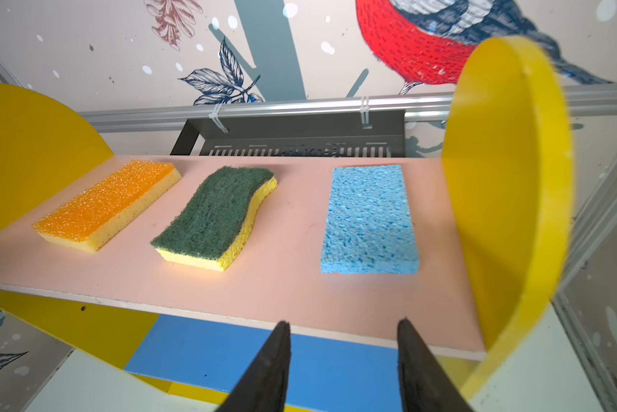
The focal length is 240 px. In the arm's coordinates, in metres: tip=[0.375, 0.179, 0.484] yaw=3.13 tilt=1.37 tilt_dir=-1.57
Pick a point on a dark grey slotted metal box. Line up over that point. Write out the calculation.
Dark grey slotted metal box: pixel (298, 145)
Where the gripper would land: (351, 390)
Gap right in the image ≈ -0.089 m
Gap up in the image ≈ 0.371 m
Image right, in the arm's axes = (cos(yaw), sin(yaw)) = (cos(3.13), sin(3.13)) = (-1.000, 0.012)
Image up, in the arm's axes = (-sin(yaw), cos(yaw)) = (-0.012, -1.000)
Move = gap right × image right + gap up × image up = -0.089 × (-1.000, 0.012) + 0.371 × (-0.012, -1.000) = (0.085, -0.372) m
Target = tip + move = (0.375, 0.179) + (0.085, -0.372) = (0.460, -0.193) m
Distance to move = √(0.085² + (-0.372)²) = 0.382 m
Lined up before moving (within 0.02 m)? 0.382 ≥ 0.02, so no
